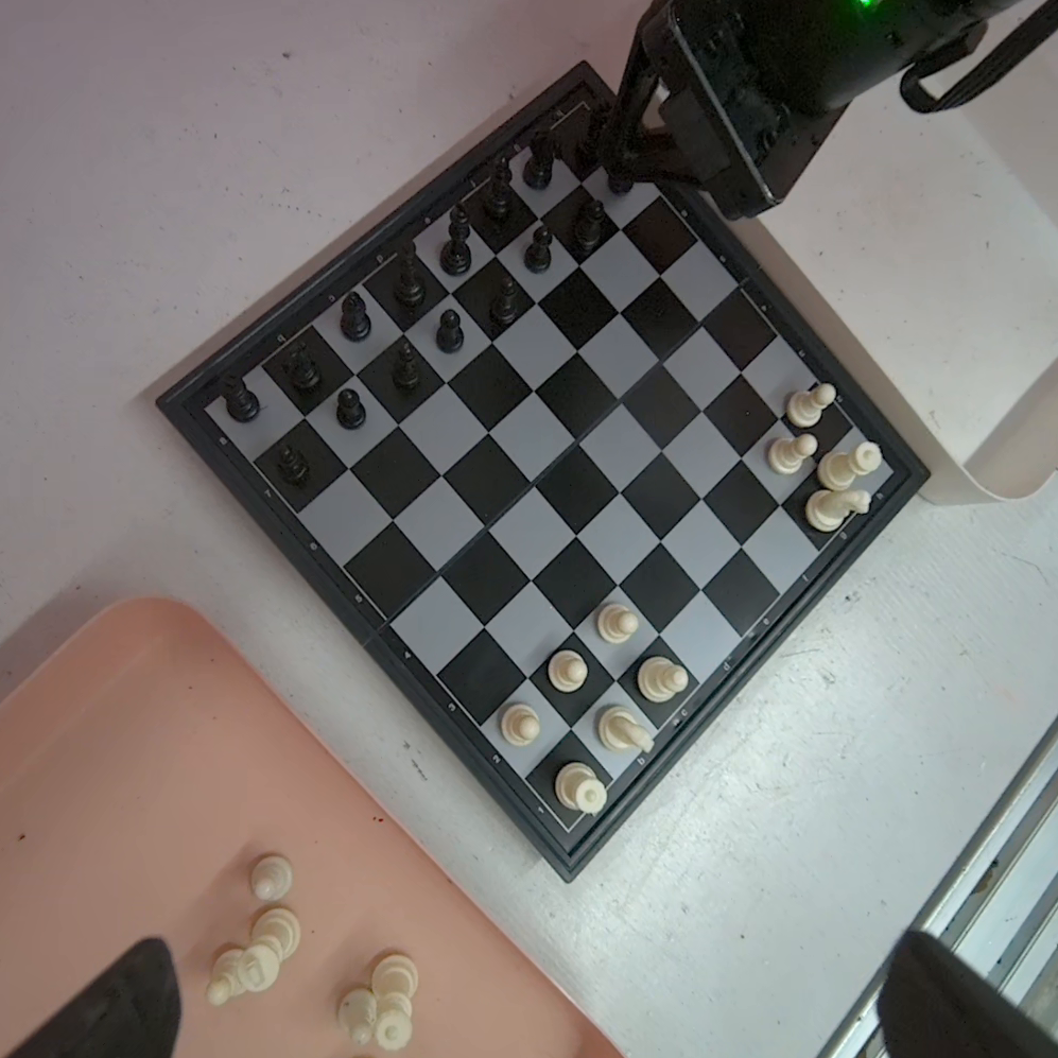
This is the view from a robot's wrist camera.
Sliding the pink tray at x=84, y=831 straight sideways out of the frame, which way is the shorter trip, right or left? left
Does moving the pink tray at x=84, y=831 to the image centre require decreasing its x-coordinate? no
